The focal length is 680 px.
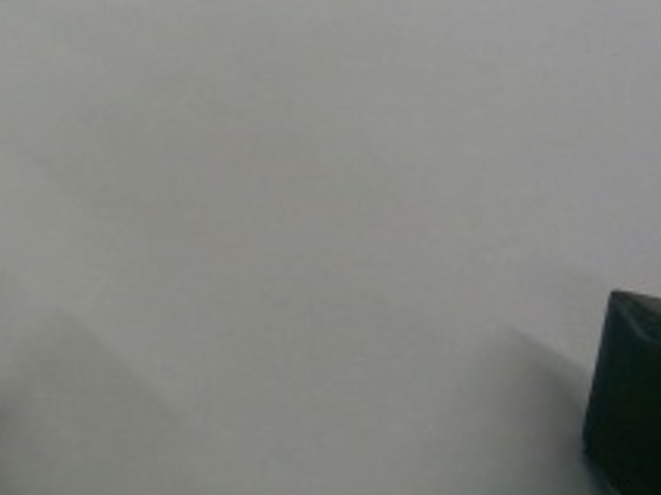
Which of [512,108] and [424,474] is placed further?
[512,108]

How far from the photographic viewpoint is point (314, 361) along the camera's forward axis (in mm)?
104

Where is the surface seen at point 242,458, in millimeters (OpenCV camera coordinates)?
(-13, 30, 96)

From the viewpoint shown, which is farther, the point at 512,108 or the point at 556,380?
the point at 512,108

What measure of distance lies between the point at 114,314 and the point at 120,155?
30 mm

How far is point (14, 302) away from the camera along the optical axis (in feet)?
0.331

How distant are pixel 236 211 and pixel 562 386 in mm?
57

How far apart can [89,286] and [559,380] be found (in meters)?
0.074

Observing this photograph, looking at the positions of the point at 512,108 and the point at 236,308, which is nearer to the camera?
the point at 236,308

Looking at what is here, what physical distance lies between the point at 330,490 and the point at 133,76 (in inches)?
3.18

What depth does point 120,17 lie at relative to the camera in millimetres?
130

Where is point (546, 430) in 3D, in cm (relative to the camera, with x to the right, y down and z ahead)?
(3.1, 2.7, 10.5)

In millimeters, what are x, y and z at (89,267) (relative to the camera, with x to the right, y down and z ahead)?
(-39, 3, 106)

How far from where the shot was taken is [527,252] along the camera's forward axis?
118 mm

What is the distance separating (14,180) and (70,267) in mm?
20

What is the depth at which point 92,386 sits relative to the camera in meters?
0.097

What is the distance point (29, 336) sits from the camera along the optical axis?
0.099 metres

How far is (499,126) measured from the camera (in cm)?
12.9

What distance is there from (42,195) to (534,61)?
0.094 metres

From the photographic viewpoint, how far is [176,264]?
10.8 centimetres

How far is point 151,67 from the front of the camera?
126mm
